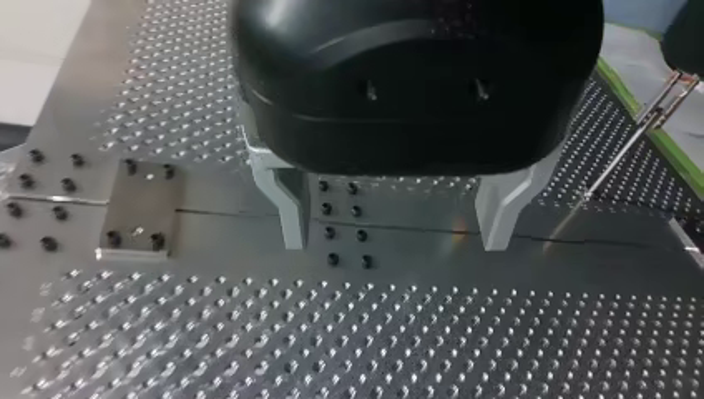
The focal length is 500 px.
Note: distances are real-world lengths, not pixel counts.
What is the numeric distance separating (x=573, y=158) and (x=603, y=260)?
0.592ft

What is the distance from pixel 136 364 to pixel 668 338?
0.46 meters

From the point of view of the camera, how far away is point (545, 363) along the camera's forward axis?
416 mm

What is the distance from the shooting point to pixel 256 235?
0.42 m

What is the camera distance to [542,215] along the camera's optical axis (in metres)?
0.56

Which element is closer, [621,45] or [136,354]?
[136,354]

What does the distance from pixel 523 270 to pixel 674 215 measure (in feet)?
0.94

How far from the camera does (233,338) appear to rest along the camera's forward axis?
1.162 ft

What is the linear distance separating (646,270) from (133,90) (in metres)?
0.57

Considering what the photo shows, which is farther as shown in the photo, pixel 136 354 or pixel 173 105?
pixel 173 105

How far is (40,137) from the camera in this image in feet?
1.41

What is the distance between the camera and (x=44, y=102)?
462 millimetres

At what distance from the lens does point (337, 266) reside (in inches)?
16.74

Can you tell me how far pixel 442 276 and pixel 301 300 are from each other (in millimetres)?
134

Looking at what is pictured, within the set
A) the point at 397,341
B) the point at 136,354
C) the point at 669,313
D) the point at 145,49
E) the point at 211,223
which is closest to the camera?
the point at 136,354

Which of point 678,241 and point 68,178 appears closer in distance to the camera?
point 68,178

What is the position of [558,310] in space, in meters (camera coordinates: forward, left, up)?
(0.464, -0.184, -0.087)

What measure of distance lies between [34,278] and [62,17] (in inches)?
14.80

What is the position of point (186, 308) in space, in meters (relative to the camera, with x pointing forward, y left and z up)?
(0.360, 0.122, -0.066)

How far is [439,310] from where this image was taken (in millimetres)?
425

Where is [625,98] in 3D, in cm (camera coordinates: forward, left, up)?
(84.7, -44.7, 19.4)

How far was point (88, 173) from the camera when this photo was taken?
41.8cm

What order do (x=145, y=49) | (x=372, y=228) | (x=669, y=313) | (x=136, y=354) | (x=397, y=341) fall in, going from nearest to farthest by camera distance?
(x=136, y=354) → (x=397, y=341) → (x=372, y=228) → (x=669, y=313) → (x=145, y=49)
